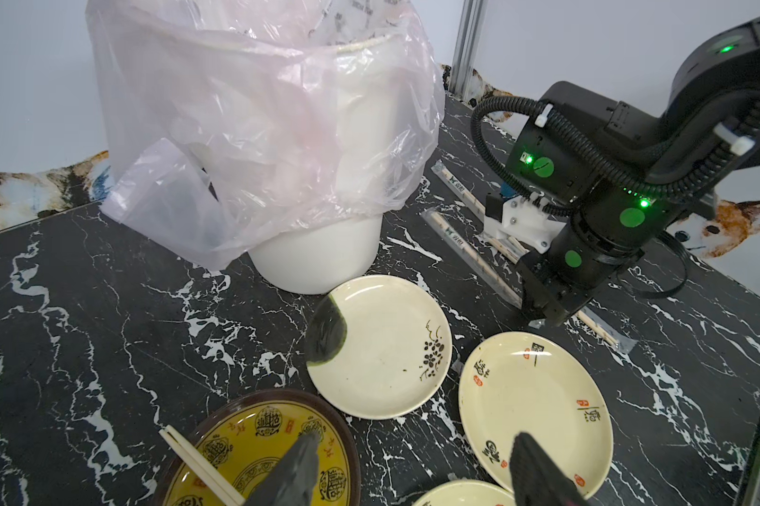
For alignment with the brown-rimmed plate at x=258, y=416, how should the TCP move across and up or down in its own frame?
14.1 cm to the left / 14.7 cm down
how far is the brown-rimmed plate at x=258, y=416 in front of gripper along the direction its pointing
13.5 cm
